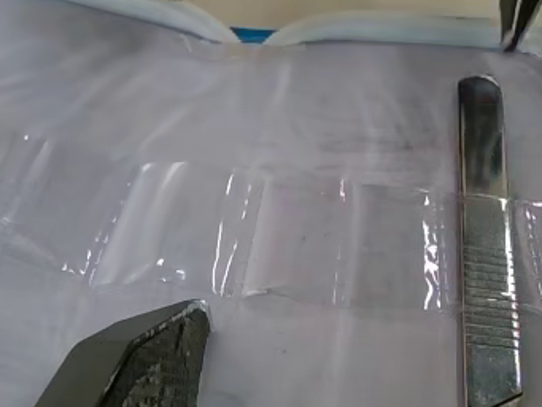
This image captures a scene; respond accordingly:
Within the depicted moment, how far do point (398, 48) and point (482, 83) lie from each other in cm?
2.7

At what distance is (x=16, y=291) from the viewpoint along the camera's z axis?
11.5cm

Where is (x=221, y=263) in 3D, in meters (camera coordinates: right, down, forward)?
(-0.009, 0.011, 0.116)

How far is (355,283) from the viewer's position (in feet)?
0.363

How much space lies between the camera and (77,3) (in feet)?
0.596

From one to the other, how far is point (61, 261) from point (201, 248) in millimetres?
25

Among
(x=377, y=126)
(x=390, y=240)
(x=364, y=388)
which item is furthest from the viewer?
(x=377, y=126)

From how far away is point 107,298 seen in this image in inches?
4.42

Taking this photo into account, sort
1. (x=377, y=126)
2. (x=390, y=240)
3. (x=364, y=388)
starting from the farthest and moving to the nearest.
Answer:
1. (x=377, y=126)
2. (x=390, y=240)
3. (x=364, y=388)

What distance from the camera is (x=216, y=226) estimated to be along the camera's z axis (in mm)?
123

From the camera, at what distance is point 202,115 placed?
150 mm

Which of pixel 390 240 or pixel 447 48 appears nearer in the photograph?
pixel 390 240

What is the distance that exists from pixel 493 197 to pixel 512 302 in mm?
27

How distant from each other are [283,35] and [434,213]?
0.076 metres

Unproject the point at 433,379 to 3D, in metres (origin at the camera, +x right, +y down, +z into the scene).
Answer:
(0.025, 0.028, 0.095)

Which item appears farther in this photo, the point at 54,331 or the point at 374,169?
the point at 374,169

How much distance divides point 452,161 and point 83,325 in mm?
80

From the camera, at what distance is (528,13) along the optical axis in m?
0.134

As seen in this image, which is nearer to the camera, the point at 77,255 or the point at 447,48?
the point at 77,255

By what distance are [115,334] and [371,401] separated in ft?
0.130

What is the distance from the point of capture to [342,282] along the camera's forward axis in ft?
0.365

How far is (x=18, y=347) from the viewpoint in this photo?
0.348 ft

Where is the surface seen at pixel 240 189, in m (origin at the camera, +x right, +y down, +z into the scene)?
(-0.006, -0.003, 0.130)
